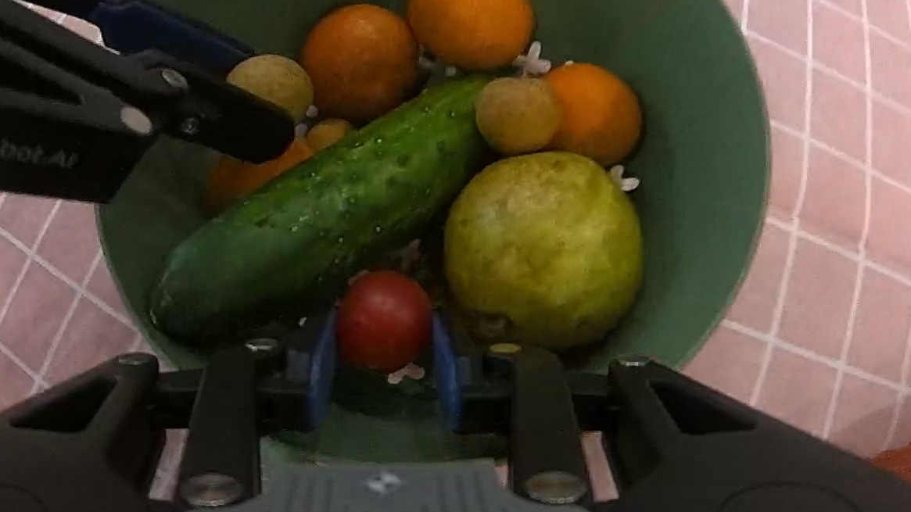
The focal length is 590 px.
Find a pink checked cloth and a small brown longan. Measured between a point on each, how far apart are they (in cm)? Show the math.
Pink checked cloth: pixel (864, 44), depth ≈ 21.9 cm
Small brown longan: pixel (518, 116), depth ≈ 16.6 cm
Offset across the image ≈ 21.1 cm
Depth offset = 21.9 - 16.6 = 5.3 cm
Straight-line distance = sqrt(offset across the image^2 + depth offset^2) = sqrt(21.1^2 + 5.3^2) = 21.8 cm
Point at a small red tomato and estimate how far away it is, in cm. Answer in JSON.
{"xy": [383, 320], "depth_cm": 13.5}
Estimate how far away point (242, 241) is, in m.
0.139
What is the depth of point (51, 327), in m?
0.218
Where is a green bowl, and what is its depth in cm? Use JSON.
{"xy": [692, 30], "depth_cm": 16.3}
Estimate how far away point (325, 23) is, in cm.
20.8
